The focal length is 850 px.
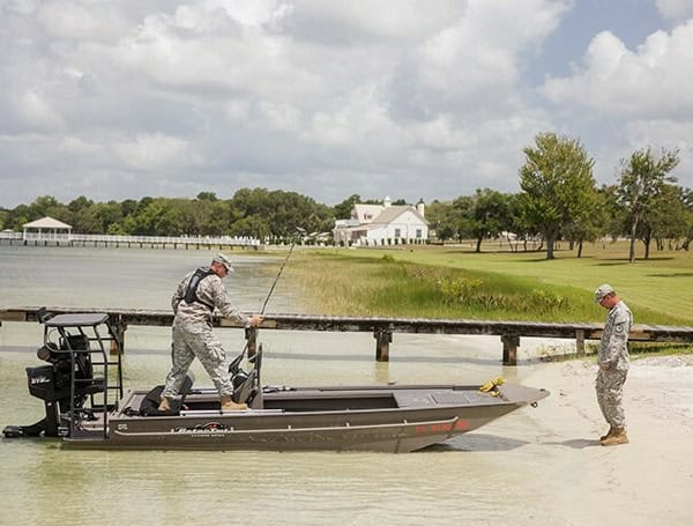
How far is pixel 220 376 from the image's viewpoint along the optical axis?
10.6 m

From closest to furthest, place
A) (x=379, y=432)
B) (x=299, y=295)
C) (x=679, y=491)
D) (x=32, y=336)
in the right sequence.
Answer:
(x=679, y=491) < (x=379, y=432) < (x=32, y=336) < (x=299, y=295)

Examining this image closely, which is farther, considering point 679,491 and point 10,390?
point 10,390

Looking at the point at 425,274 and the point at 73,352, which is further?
the point at 425,274

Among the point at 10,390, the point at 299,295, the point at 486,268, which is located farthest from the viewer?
the point at 486,268

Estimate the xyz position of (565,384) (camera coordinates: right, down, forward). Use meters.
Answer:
(4.12, 2.28, 15.91)

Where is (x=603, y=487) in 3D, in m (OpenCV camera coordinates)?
(2.81, 2.45, 9.24)

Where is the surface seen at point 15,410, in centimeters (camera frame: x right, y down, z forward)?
(-516, 231, 1319)

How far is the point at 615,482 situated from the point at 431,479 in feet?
6.65

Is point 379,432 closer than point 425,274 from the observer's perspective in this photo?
Yes

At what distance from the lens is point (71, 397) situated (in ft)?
33.9

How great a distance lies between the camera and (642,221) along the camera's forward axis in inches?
2756

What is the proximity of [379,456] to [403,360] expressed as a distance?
9587 millimetres

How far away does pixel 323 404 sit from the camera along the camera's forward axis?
11398mm

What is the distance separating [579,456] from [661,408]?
9.36 feet

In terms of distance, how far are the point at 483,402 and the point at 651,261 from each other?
198 ft

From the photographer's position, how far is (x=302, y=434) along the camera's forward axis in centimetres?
1037

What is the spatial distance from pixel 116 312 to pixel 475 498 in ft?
40.3

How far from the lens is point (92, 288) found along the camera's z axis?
4325cm

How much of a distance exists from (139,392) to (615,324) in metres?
6.23

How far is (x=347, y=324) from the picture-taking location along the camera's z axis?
19.1 metres

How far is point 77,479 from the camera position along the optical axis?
31.2 ft

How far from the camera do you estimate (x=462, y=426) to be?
10406 millimetres
